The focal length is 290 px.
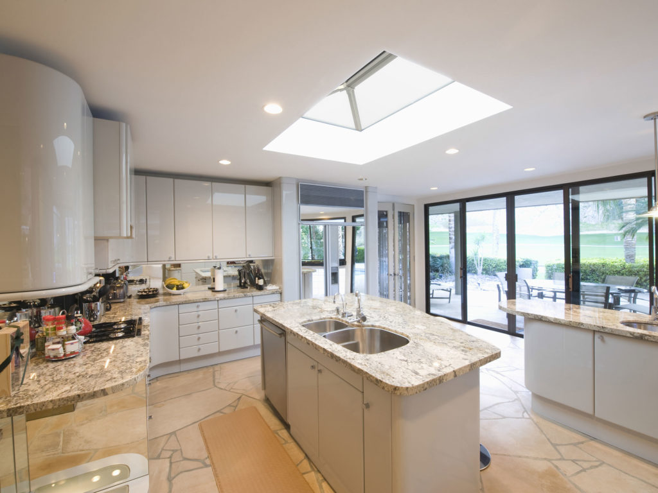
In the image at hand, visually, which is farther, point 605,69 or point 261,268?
point 261,268

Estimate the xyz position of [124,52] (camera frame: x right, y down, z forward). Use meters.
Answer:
(-0.98, -0.93, 1.36)

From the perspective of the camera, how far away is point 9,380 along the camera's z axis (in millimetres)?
1216

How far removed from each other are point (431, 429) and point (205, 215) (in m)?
3.55

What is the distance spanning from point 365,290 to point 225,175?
9.16 feet

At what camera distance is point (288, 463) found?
2.00 metres

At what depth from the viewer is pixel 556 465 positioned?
1.96m

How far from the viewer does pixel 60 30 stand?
121 cm

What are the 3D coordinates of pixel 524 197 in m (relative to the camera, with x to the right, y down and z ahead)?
(3.10, -0.78, 4.52)

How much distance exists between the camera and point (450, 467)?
1.48 metres

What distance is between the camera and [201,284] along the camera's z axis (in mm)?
4250

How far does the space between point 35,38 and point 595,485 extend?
3.85m

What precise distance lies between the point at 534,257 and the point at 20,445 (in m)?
5.73

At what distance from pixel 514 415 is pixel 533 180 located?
134 inches

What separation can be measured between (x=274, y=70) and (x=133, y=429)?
288cm

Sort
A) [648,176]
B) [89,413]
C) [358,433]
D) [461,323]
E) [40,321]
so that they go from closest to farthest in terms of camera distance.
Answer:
[358,433], [40,321], [89,413], [648,176], [461,323]

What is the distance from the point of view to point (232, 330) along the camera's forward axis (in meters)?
3.77

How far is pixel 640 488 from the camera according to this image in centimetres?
175

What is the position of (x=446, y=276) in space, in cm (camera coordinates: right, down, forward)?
(234, 60, 568)

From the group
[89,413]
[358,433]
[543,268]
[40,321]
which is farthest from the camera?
[543,268]

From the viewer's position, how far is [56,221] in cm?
132

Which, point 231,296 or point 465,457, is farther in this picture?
point 231,296

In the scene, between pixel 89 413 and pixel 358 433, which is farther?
pixel 89 413
